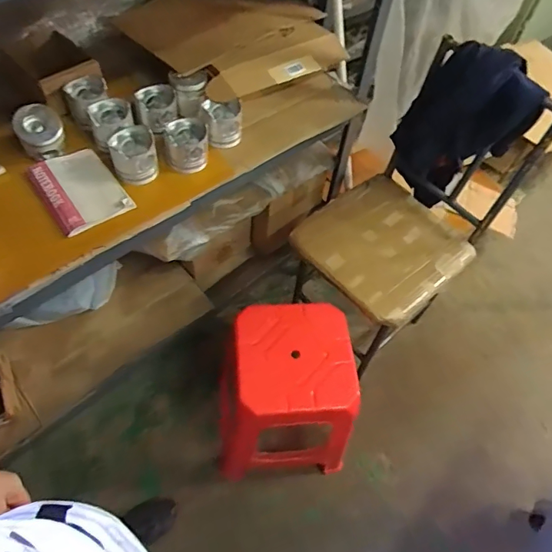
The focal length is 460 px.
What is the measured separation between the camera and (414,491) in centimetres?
131.9

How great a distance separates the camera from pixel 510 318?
5.461 feet

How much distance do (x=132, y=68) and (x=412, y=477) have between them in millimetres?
1395

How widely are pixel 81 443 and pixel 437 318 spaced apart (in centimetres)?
118.4

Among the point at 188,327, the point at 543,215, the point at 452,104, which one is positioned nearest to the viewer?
the point at 452,104

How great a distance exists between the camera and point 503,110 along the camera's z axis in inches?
39.45

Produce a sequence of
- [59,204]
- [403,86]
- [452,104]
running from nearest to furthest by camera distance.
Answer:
[59,204]
[452,104]
[403,86]

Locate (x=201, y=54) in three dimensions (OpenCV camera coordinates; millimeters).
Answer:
(-183, -542, 1134)

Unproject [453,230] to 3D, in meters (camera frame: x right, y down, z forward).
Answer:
(0.475, -0.122, 1.238)

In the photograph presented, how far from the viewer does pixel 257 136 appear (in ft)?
3.714

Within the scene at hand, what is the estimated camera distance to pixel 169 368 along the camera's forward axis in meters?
1.417

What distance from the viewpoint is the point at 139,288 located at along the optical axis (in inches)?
54.52

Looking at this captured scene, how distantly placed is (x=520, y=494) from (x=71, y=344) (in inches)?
51.60

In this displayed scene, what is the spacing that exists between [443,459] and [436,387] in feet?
0.709

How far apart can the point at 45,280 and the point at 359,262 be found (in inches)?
28.22

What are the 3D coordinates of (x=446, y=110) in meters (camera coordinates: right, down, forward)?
(0.392, -0.382, 1.069)

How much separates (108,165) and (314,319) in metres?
0.581

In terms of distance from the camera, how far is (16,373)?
124.8cm

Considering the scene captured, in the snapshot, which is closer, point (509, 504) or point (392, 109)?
point (509, 504)

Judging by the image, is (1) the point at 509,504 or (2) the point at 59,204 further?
(1) the point at 509,504

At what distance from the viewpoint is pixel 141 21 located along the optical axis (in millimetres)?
1216

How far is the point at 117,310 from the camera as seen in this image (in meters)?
1.336
